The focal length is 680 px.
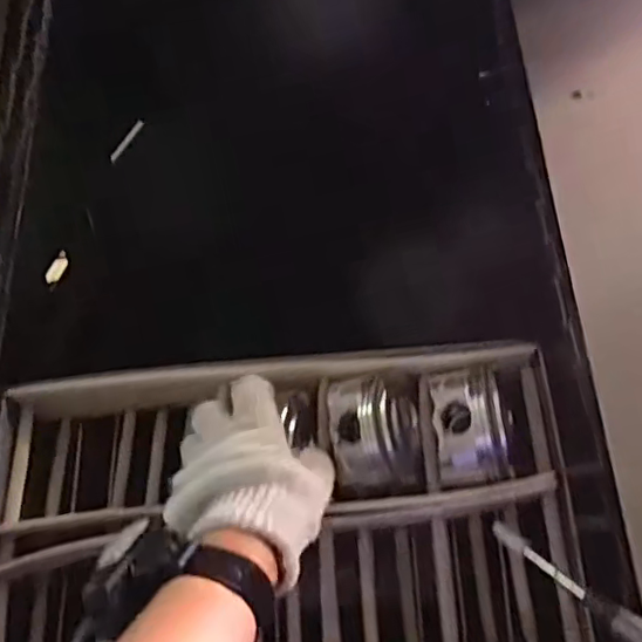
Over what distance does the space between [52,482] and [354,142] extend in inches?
22.78

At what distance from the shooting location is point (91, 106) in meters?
1.257

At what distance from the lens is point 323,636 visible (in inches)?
19.72

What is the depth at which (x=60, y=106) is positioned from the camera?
1215mm

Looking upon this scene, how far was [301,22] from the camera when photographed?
2.780 feet

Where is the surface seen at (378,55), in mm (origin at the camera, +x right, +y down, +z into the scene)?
(73, -334, 855)

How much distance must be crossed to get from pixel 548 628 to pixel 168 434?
330 mm

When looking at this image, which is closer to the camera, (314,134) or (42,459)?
(42,459)

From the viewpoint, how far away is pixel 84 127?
1258mm

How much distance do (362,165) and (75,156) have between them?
2.043 feet

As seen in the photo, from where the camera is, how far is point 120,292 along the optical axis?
1.367m

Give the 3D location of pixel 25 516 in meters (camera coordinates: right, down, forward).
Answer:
(-0.232, 0.153, 0.534)

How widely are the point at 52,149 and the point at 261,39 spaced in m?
0.524

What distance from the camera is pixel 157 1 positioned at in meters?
0.851

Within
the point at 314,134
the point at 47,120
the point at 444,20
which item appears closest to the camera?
the point at 444,20

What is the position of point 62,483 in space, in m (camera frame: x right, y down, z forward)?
(-0.216, 0.136, 0.569)

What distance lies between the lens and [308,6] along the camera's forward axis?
836 mm

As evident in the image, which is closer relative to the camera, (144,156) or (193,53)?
(193,53)

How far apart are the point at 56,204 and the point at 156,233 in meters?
0.237

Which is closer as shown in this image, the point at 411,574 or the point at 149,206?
the point at 411,574

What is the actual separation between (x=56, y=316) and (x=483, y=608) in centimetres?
89.3

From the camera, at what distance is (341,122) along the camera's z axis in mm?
904

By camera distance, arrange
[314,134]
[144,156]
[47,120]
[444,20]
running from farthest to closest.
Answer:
[144,156] → [47,120] → [314,134] → [444,20]
